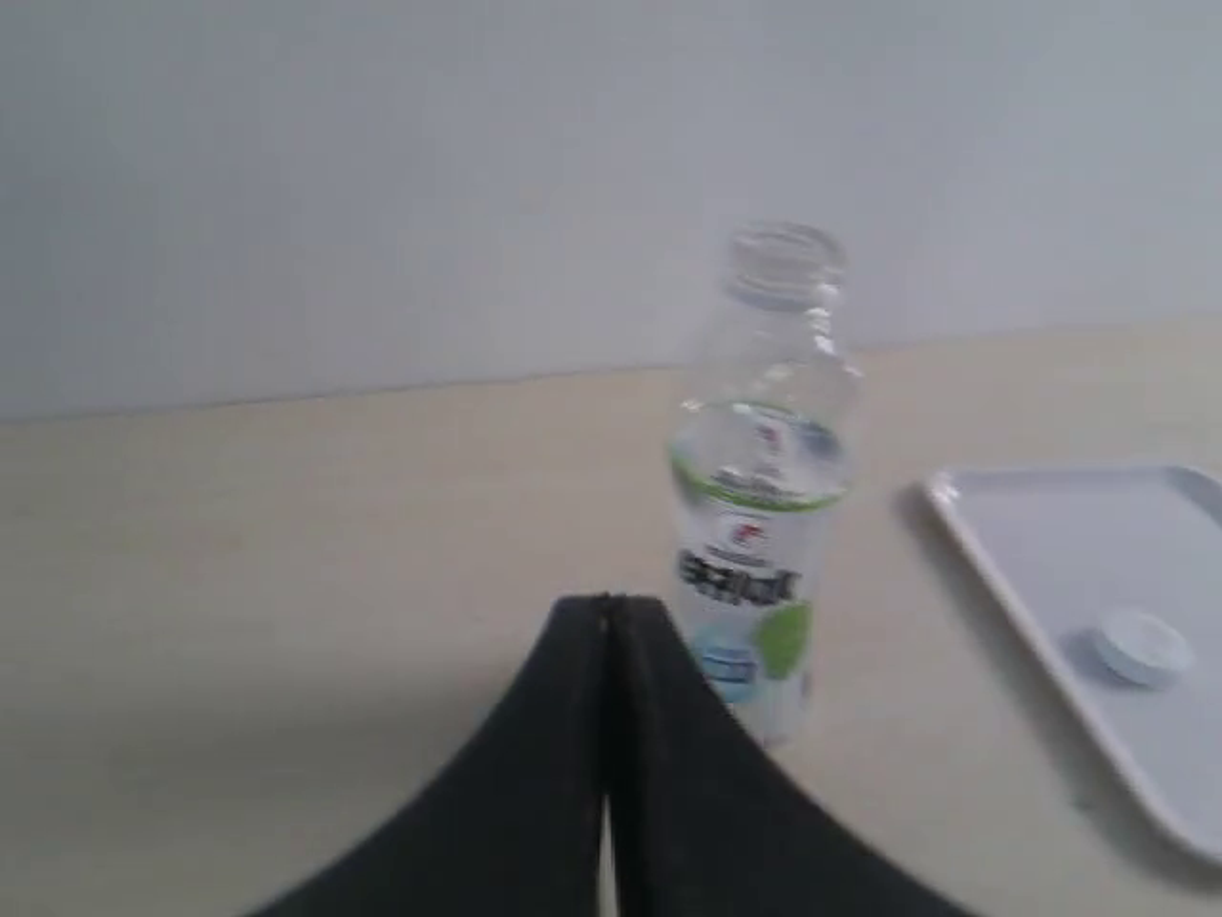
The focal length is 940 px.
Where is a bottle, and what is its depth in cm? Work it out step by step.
Position in the image: (760, 495)
Opposite edges: (670, 460), (842, 496)
Apparent size = √((842 − 670)² + (496 − 460)²) = 176 px
True size ≈ 6.3 cm
Depth = focal length × true size / apparent size = 940 × 6.3 / 176 = 33.6 cm
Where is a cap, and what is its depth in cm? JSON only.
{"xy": [1140, 650], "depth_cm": 45.7}
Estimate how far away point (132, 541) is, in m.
0.50
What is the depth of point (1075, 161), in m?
0.68
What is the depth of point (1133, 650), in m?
0.46
